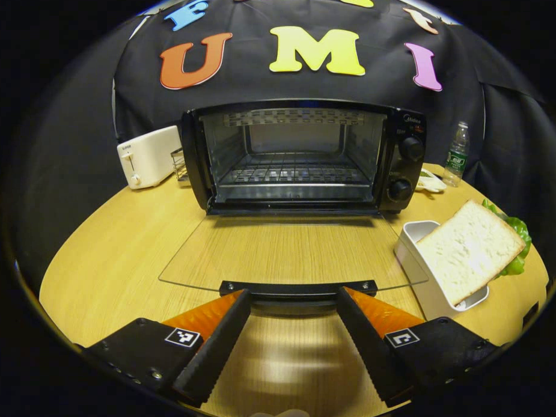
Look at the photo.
Q1. So how far away from us is the door handle at (298, 288) in this picture?
A1. Approximately 14.6 centimetres

Q2. How far from the camera would you say the white tray at (425, 274) is?
A2. Approximately 13.4 centimetres

Q3. The point at (377, 210) is how far from the camera?
A3. Approximately 25.7 centimetres

Q4. What distance is there between the white tray at (425, 274) and the door handle at (298, 288)?
A4. Approximately 12.6 centimetres

Q5. Give the depth of the point at (356, 270) relative to the camera.
A5. Approximately 19.5 centimetres

Q6. What's the as-the-crow-flies distance from the point at (422, 155) to the point at (238, 179)?
A6. Approximately 28.4 centimetres

Q7. How far from the camera would you say the point at (426, 231) is?
A7. Approximately 19.7 centimetres

